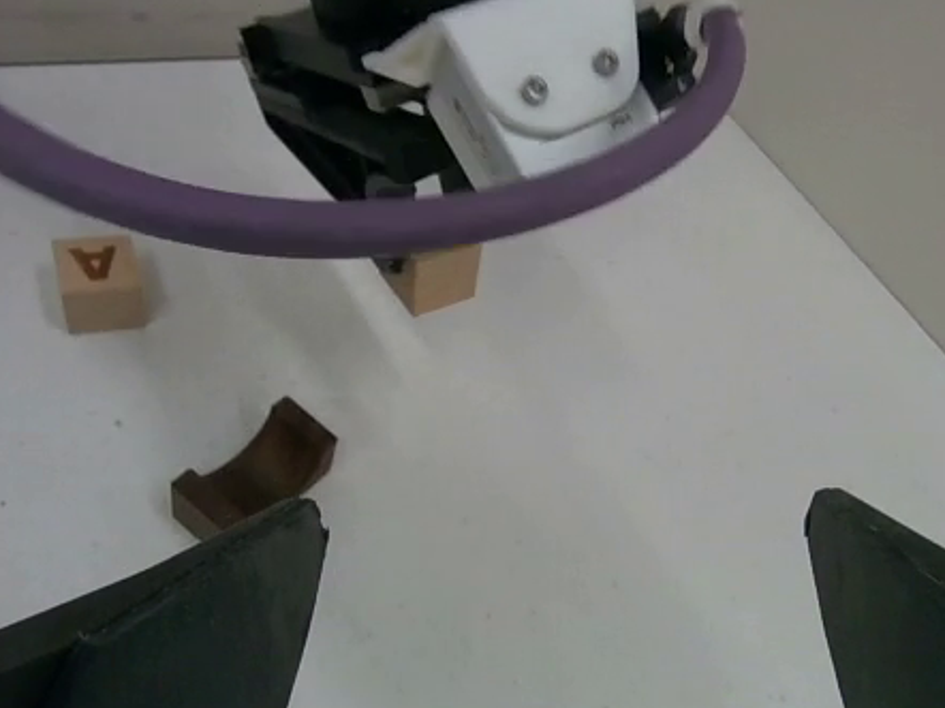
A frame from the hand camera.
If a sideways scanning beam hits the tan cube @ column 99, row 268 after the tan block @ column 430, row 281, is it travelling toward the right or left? left
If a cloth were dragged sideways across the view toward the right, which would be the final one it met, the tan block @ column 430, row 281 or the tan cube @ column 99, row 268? the tan block
